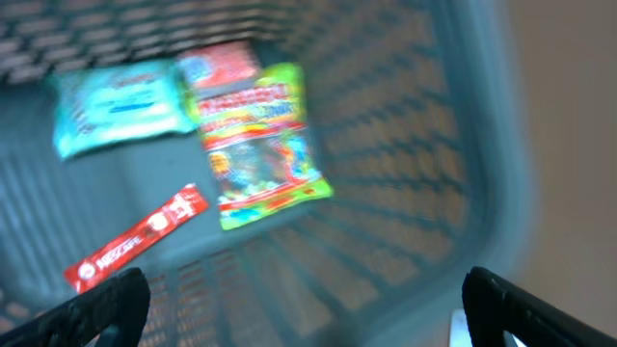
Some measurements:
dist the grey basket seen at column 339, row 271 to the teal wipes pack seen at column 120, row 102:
275 mm
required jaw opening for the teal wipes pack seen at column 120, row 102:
77 mm
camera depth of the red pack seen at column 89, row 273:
319 mm
